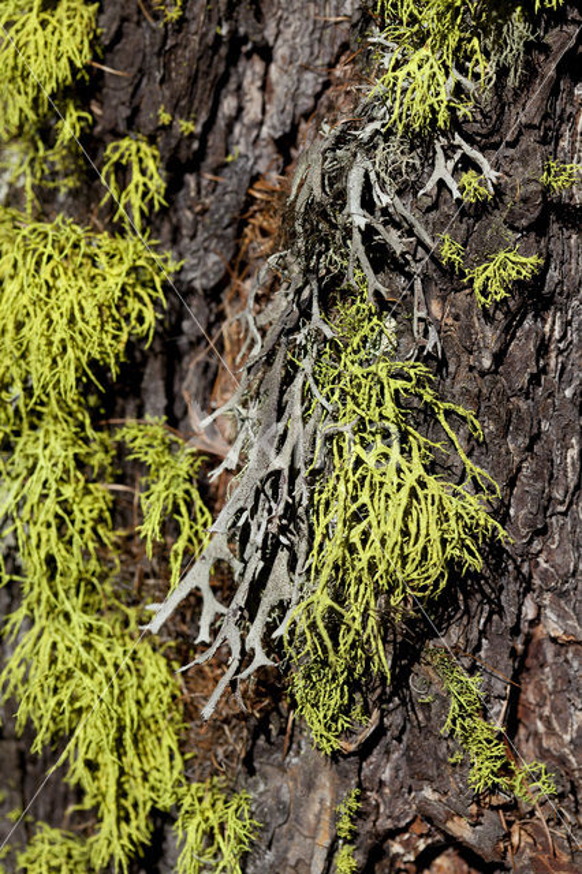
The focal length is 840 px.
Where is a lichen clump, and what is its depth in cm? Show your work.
Position in the image: (380, 519)
Edges: (331, 749), (372, 306)
Size in pixels = sqrt((372 - 331)**2 + (749 - 306)**2) = 445 px
Real size ~ 10.0 cm
Distance from the camera = focal length * real size / size in pixels = 840 * 10.0 / 445 = 18.9 cm
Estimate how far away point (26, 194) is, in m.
0.234
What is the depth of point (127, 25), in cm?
21.9
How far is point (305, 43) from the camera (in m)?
0.212
